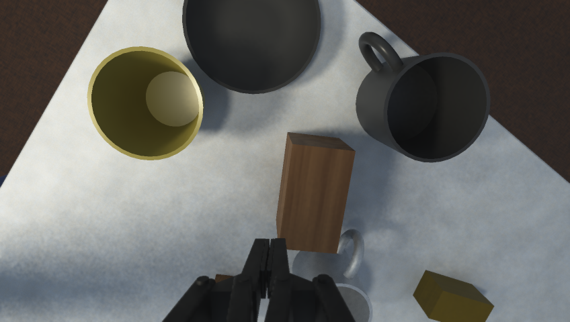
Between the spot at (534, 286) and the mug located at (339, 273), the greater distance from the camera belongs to the spot at (534, 286).
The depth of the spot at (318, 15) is 28 centimetres.
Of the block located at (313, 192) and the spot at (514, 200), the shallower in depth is the block located at (313, 192).
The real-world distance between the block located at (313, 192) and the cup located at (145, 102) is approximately 18 centimetres.
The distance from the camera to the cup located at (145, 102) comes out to 31 centimetres.
